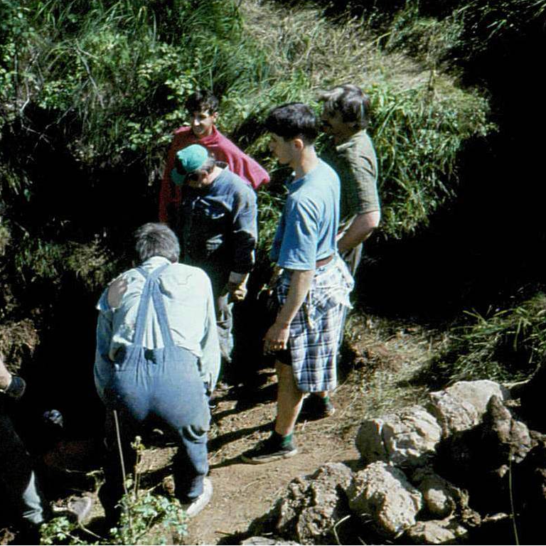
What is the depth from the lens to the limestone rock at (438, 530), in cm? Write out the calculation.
Edge pixels: (401, 534), (467, 533)
Real span across the line of sight ~ 26.8 cm
Span in pixels = sqrt((467 - 401)**2 + (534 - 533)**2) = 66 px
Focal length ~ 690 px
Distance from the camera = focal length * real span / span in pixels = 690 * 26.8 / 66 = 280.2 cm
